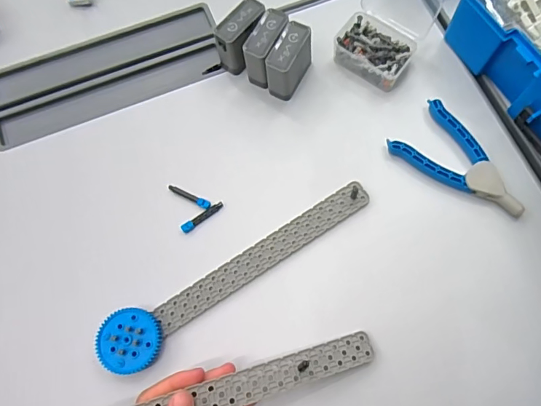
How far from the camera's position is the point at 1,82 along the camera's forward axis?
0.463 meters

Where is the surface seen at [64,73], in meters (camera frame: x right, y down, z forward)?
(-0.220, -0.140, 0.476)

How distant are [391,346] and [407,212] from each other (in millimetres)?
118

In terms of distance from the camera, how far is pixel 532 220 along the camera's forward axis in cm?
38.0

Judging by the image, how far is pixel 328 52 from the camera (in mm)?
435

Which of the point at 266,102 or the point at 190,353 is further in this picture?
the point at 266,102

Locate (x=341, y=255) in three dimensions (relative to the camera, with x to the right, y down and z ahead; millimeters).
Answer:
(64, 47, 378)

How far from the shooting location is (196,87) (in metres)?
0.447

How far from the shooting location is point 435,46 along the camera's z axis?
439mm

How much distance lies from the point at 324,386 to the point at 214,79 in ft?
1.026

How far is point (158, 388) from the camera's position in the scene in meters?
0.321

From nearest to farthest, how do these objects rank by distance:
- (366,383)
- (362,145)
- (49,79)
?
1. (366,383)
2. (362,145)
3. (49,79)

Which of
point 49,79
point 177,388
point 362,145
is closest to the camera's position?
point 177,388

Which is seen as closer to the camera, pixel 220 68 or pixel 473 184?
pixel 473 184

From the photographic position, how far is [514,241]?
0.374m

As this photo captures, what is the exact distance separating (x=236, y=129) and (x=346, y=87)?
0.396ft

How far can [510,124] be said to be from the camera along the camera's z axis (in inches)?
16.08

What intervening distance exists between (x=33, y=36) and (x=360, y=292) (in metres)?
0.437

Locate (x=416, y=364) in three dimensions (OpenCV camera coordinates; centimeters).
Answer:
(12.2, 13.5, 35.1)

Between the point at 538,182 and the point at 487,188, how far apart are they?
2.27 inches

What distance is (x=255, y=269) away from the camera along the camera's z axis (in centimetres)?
38.1

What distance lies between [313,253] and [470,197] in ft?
0.501

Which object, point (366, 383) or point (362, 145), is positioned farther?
point (362, 145)
